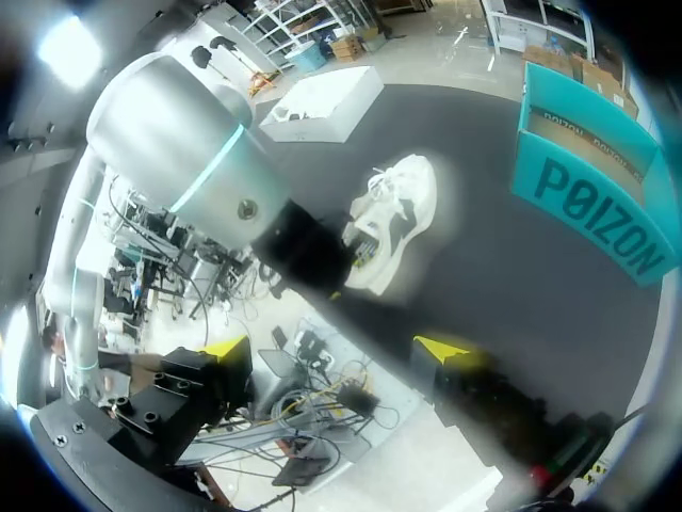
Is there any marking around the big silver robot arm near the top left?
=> Yes, a thin pale teal stripe runs around it.
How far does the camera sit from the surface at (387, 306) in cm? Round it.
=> 38cm
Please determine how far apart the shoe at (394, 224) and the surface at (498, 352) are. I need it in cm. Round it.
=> 27cm
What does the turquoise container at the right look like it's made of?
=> It looks like it's made of cardboard.
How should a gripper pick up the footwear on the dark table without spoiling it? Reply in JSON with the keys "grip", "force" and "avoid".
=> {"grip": "close the jaws around the heel or the sides of the shoe", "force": "gentle but firm", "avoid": "crushing the upper or scuffing the white surface"}
